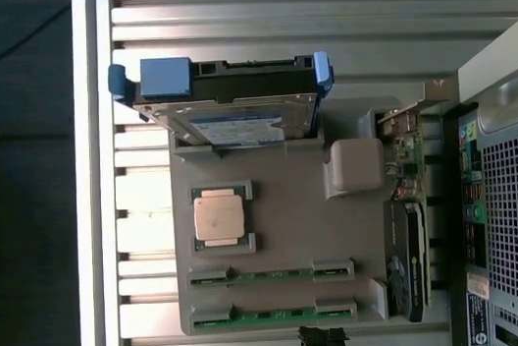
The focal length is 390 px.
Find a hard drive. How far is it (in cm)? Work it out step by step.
Position in the image: (220, 104)
Opposite edges: (128, 106), (321, 98)
Apparent span = sqrt((321 - 128)^2 + (106 - 98)^2) = 193 px
True span: about 10.6 cm
Depth = focal length * true span / apparent span = 390 * 10.6 / 193 = 21.4 cm
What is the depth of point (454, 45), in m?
0.372
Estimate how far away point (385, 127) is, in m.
0.322
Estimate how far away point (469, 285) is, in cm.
34.4
